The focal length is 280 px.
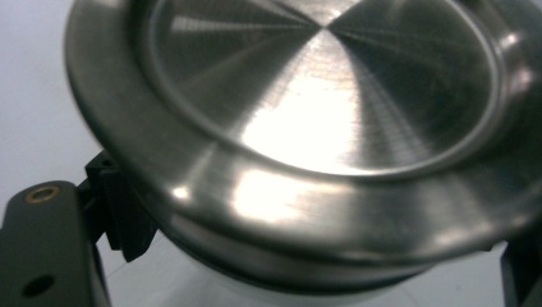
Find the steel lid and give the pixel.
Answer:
(320, 109)

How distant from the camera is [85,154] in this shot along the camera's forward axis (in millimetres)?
188

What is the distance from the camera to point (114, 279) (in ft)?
0.494

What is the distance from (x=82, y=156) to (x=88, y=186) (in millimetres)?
131

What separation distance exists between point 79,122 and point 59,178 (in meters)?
0.044

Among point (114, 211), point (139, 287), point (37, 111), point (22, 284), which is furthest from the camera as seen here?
point (37, 111)

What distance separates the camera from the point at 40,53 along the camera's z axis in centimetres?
22.9

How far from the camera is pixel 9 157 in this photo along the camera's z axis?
0.183 metres

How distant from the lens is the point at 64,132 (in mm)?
195

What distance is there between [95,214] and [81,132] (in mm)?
150

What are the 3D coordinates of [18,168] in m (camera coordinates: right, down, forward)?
(-0.165, 0.009, 0.180)

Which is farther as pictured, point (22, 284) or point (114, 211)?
point (114, 211)

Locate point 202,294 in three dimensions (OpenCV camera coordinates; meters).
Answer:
(-0.037, 0.076, 0.149)

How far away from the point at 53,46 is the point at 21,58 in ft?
0.080

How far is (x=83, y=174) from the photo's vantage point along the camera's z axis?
18.0 centimetres

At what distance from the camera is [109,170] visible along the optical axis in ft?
0.246

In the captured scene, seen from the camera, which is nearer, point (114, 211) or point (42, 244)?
point (42, 244)

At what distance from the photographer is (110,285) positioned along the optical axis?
0.489ft
